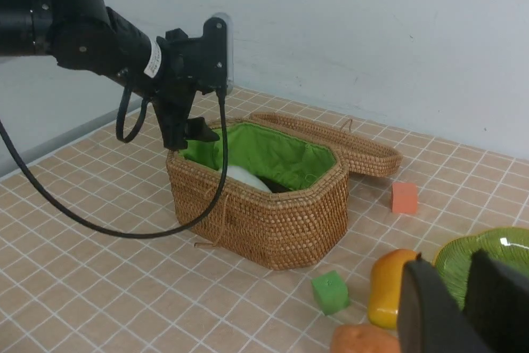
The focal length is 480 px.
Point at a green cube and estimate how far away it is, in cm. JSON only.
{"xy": [330, 289], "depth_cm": 58.7}
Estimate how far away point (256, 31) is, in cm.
105.7
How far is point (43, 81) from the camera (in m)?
1.291
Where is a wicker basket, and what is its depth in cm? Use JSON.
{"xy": [283, 227], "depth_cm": 61.0}
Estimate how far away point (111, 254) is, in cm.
72.8
